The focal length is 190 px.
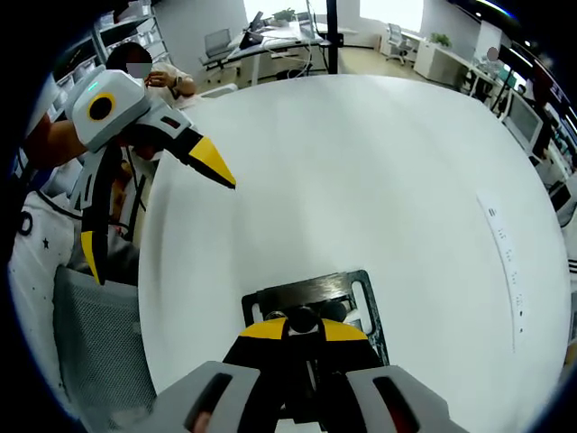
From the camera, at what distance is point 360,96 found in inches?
13.58

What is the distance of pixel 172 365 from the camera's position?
0.535 ft

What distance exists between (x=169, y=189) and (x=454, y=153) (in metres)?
0.55

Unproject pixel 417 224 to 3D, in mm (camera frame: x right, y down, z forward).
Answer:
(156, -6, 215)

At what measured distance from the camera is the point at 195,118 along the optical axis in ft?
1.22

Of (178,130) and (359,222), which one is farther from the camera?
(359,222)

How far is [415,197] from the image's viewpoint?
0.757 ft

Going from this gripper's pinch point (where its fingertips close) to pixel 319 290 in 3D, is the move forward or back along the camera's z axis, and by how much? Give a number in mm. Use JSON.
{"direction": "forward", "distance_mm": 28}

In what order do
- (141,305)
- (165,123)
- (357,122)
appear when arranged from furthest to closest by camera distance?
(357,122), (141,305), (165,123)

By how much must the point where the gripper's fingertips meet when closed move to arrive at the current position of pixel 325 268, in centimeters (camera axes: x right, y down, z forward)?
(2.6, -1.8, 7.9)

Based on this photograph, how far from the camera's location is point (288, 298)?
0.499ft

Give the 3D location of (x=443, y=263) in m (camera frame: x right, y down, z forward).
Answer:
(0.185, 0.045, 0.190)

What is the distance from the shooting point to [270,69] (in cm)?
195.5

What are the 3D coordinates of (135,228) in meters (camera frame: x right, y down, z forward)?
(-1.333, -0.001, 1.157)

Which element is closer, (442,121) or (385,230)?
(385,230)

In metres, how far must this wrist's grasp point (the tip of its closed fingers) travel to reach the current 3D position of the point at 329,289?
0.04

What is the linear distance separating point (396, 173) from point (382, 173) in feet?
0.07

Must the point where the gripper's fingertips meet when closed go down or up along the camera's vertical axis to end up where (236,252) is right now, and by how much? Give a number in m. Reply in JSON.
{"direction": "up", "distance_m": 0.034}

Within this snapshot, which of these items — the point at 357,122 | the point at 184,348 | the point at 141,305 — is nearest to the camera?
the point at 184,348

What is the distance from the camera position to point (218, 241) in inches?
9.01

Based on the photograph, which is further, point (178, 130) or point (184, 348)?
point (184, 348)

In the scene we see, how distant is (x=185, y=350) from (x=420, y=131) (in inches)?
20.94

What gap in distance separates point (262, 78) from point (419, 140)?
2.49 m

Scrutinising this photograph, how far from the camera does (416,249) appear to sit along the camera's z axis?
202 mm

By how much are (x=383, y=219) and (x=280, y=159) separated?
17.0cm

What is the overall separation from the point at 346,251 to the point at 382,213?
0.07m

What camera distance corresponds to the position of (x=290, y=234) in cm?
22.4
